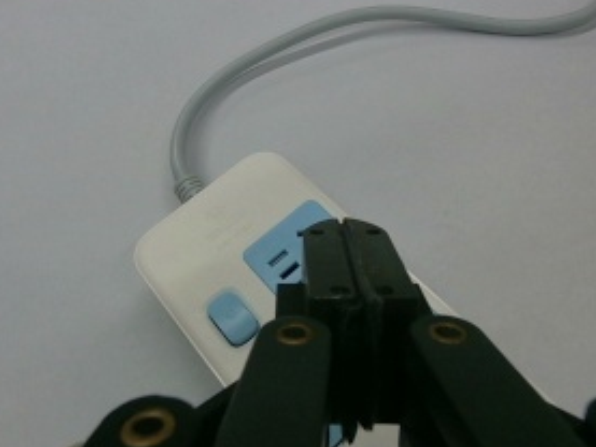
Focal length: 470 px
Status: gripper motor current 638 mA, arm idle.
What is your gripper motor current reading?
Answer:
My gripper motor current is 638 mA.
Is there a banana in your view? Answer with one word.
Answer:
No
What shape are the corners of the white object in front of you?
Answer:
Its corners are rounded.
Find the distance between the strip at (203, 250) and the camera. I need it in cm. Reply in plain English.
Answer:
Along the camera's viewing axis, the strip at (203, 250) is 17.0 centimeters out.
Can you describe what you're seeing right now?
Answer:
I see my black gripper over a white power strip with blue sockets and a blue switch, with a grey cable curving away across a plain pale surface.
